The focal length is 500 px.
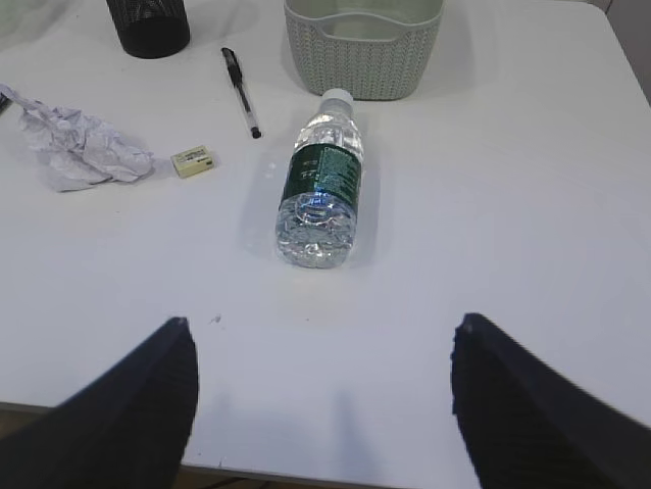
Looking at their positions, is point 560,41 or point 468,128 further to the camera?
point 560,41

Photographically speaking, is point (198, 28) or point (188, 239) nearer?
point (188, 239)

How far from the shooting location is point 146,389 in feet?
0.29

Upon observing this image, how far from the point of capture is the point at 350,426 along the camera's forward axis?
325mm

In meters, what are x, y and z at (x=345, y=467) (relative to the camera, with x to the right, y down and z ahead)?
(0.012, 0.135, 0.311)

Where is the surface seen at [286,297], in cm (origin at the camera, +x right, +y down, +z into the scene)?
(-3.0, 4.0, 38.0)

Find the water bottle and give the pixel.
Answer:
(319,192)

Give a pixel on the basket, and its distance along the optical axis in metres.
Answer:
(361,50), 0.455 metres

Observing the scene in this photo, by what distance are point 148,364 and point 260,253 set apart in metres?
0.31

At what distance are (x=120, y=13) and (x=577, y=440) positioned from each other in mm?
590

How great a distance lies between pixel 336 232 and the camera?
0.36 metres

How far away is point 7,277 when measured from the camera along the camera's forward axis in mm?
392

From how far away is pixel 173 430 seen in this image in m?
0.10

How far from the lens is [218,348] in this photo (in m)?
0.36

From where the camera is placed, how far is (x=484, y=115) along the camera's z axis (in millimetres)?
502

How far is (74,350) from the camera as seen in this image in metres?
0.36

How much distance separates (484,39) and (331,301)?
0.40 m

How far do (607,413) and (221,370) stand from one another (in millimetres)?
298

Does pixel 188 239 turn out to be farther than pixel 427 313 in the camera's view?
Yes
